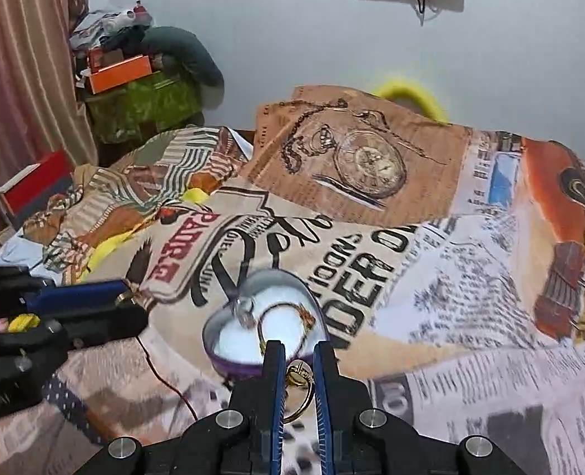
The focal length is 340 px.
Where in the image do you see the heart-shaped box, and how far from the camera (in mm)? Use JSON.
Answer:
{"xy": [247, 301], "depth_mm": 290}

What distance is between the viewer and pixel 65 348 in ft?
0.374

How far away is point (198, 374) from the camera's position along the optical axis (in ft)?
0.863

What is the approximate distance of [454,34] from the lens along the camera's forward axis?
39.69 inches

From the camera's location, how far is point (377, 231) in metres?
0.371

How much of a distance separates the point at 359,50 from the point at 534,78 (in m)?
0.698

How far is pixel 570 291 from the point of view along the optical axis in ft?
1.050

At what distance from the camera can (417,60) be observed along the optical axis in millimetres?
1143

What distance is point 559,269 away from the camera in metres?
0.345

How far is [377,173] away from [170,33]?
1.308 meters

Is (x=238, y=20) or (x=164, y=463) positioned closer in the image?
(x=164, y=463)

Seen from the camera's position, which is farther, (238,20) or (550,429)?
(238,20)

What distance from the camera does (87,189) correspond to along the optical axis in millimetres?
867

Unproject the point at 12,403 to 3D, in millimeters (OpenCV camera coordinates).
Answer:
(-96, 54, 77)

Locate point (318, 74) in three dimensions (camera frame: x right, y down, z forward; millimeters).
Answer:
(110, -711, 1370)

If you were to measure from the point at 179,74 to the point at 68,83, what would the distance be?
0.598 metres

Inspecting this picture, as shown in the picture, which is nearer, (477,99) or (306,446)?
(306,446)

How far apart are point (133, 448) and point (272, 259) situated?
0.283 m

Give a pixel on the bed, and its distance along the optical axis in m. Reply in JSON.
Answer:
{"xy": [499, 345], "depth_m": 0.224}
